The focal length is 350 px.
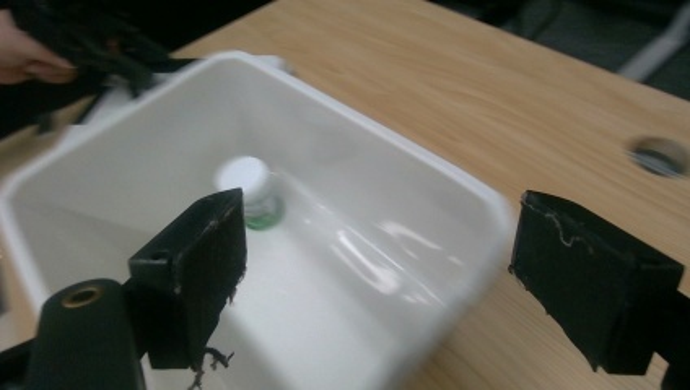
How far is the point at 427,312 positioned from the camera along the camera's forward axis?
258 millimetres

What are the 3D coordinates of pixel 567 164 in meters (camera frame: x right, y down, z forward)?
(0.203, -0.028, 0.319)

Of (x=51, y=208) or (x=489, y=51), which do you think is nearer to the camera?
(x=51, y=208)

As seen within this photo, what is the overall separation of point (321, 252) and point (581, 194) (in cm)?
22.7

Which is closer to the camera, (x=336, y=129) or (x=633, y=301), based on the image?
(x=633, y=301)

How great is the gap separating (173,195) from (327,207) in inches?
4.98

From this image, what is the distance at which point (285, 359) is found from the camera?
0.250 meters

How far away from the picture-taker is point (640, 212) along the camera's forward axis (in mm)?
284

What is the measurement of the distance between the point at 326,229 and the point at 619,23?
1.826 m

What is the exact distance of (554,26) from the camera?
5.086 ft

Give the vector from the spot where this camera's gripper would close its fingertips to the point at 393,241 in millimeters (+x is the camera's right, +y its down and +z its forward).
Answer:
(28, 26, 155)

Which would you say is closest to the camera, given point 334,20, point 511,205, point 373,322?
point 373,322

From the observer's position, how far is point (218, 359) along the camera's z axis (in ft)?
0.796

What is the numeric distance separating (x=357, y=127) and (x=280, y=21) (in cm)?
41.4

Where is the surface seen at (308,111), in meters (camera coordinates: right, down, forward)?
(-0.023, -0.056, 0.233)

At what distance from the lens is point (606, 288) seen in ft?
0.221

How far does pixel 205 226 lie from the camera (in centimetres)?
7.6

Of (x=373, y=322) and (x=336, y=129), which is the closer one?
(x=336, y=129)

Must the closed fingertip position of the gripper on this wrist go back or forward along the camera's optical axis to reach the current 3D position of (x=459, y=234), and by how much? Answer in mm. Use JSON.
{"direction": "forward", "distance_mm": 85}

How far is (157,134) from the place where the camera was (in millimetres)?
252

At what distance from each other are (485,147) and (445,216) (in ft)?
0.582

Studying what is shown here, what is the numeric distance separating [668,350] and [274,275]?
25.4 centimetres

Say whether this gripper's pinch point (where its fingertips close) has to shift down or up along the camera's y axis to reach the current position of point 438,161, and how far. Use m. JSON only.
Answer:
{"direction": "up", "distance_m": 0.026}

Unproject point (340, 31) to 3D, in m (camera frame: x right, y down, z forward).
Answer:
(-0.004, -0.232, 0.497)

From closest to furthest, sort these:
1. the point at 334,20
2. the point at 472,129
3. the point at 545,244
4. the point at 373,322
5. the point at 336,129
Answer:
the point at 545,244, the point at 336,129, the point at 373,322, the point at 472,129, the point at 334,20

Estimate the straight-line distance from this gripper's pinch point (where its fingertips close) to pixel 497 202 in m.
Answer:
0.076

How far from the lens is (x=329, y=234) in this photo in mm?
303
